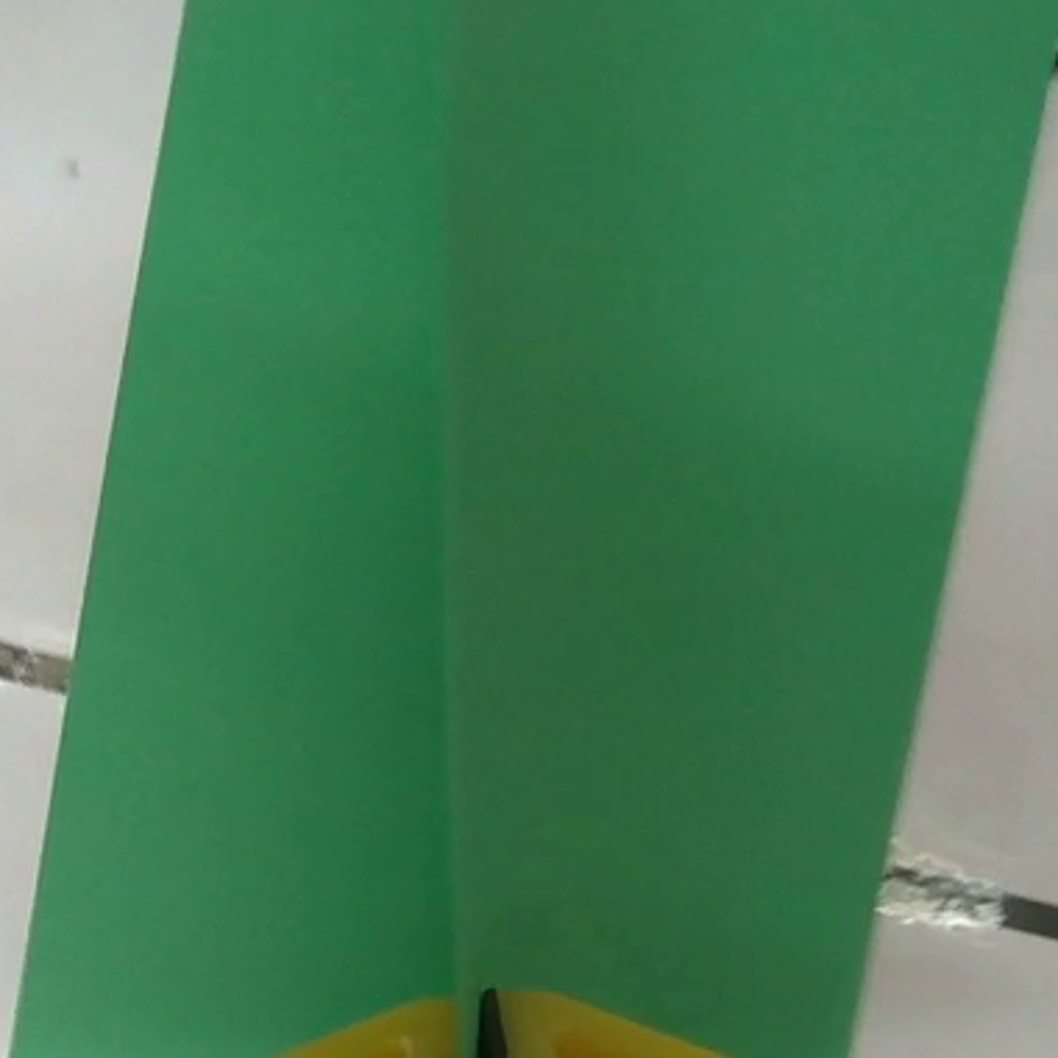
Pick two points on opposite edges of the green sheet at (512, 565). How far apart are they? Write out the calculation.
True size: about 9.6 cm
Edges: (105, 498), (929, 635)
Apparent size = sqrt((929 - 105)^2 + (635 - 498)^2) = 835 px
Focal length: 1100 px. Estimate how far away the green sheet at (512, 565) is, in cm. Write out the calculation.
Depth = focal length * true size / apparent size = 1100 * 9.6 / 835 = 12.6 cm
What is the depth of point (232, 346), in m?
0.127
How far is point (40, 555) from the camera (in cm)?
12.6
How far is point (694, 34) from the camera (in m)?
0.127
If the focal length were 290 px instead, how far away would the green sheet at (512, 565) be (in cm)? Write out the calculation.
Depth = focal length * true size / apparent size = 290 * 9.6 / 835 = 3.3 cm
